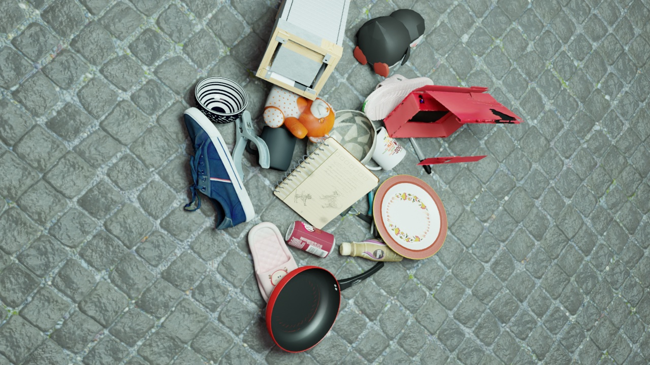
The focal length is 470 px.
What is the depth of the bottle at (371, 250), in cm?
120.3
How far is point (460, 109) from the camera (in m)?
1.048
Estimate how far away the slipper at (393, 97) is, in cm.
120.4
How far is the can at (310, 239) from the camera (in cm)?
115.7
